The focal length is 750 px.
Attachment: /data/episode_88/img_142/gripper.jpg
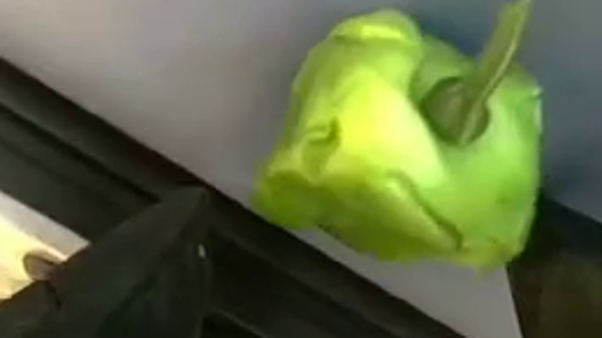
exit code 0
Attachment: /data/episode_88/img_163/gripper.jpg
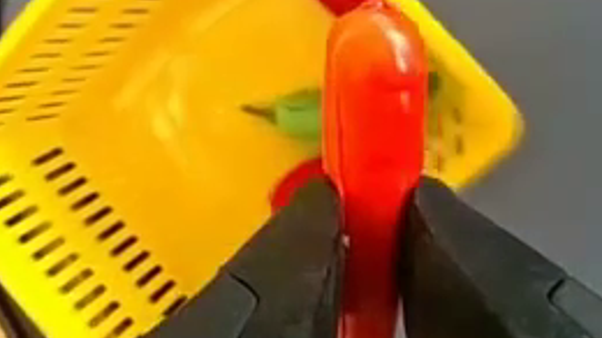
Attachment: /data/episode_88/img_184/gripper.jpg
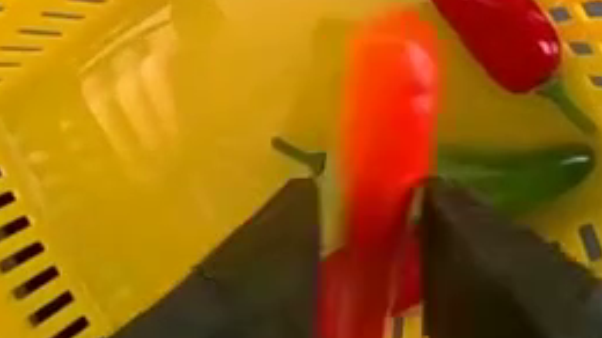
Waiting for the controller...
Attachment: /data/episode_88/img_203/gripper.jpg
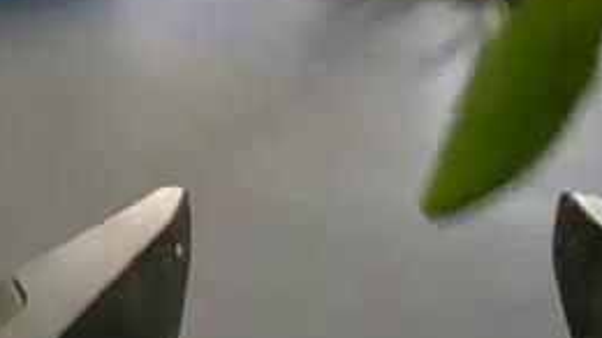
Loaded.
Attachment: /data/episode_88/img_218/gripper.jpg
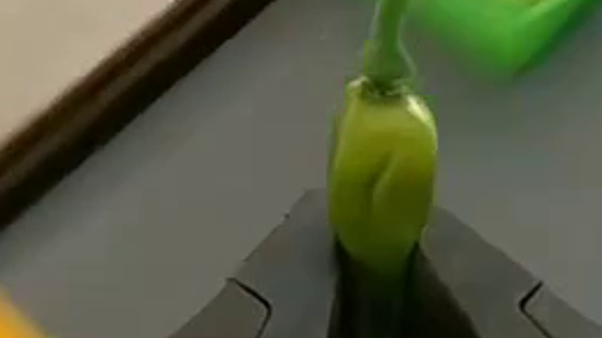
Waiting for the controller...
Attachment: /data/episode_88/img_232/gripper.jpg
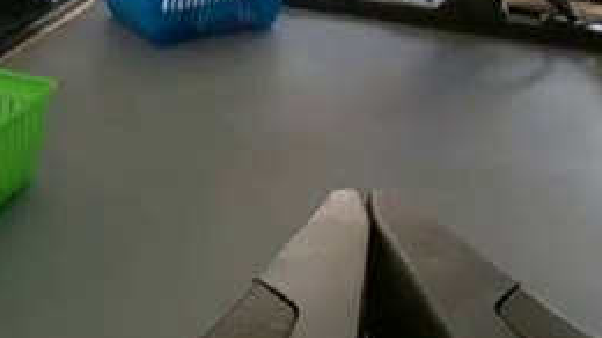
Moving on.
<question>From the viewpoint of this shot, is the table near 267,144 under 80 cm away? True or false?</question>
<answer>true</answer>
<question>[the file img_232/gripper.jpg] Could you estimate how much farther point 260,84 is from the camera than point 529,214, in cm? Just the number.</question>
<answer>12.5</answer>
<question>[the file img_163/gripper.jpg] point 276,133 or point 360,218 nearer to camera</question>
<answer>point 360,218</answer>
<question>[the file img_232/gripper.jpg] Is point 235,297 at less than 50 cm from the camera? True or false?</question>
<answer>true</answer>
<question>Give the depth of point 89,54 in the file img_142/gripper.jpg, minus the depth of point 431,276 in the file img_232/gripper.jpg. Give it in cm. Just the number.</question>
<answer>3.5</answer>
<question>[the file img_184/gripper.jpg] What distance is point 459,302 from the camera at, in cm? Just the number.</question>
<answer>8.2</answer>
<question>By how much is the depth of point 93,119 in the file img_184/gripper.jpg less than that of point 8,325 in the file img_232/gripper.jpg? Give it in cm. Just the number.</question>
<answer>14.6</answer>
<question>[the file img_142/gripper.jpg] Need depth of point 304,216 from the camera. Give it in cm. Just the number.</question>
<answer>9.7</answer>
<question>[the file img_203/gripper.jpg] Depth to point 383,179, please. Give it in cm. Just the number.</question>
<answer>34.8</answer>
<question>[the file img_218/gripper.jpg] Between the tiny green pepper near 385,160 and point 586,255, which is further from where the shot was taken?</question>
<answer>point 586,255</answer>
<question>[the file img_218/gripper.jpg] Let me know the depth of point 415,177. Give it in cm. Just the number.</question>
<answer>8.4</answer>
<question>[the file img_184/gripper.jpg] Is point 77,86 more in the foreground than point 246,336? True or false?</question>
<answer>false</answer>
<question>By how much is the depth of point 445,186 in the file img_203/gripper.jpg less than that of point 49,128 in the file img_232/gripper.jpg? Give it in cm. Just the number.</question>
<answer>37.5</answer>
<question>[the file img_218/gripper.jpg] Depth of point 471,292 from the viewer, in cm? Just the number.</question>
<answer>7.4</answer>
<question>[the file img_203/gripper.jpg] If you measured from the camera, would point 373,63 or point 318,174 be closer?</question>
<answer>point 318,174</answer>
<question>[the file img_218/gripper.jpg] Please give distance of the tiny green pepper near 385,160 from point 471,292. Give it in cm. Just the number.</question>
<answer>1.7</answer>
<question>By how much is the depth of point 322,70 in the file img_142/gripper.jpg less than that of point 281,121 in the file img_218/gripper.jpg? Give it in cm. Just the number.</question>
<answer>21.9</answer>
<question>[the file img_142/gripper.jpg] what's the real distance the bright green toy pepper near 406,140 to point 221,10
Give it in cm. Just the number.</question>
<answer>3.0</answer>
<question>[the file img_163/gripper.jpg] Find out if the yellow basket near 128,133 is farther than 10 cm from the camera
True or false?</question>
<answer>true</answer>
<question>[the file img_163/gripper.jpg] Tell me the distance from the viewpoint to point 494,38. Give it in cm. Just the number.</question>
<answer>22.3</answer>
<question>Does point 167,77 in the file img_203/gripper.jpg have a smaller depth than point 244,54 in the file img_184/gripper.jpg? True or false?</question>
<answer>false</answer>
